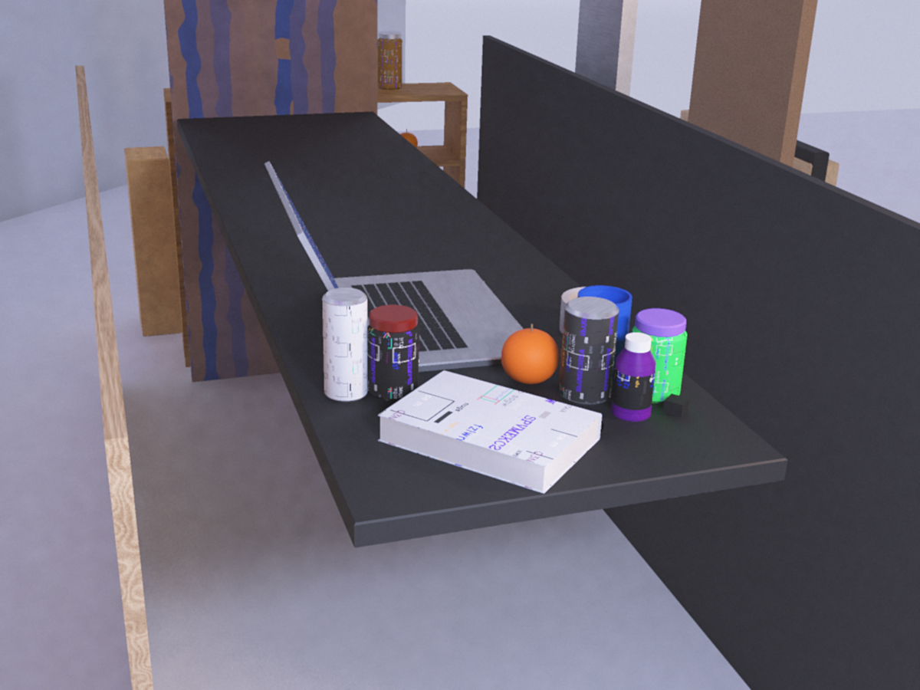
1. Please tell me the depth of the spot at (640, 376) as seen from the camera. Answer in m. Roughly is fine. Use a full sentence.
Judging by eye, the spot at (640, 376) is 1.3 metres from the camera.
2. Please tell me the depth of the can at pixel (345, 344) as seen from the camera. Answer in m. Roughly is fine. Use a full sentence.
Judging by eye, the can at pixel (345, 344) is 1.3 metres from the camera.
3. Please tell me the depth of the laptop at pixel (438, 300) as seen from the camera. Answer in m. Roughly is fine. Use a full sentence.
Judging by eye, the laptop at pixel (438, 300) is 1.7 metres from the camera.
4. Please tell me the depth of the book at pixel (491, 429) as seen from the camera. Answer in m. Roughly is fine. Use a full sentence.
Judging by eye, the book at pixel (491, 429) is 1.2 metres from the camera.
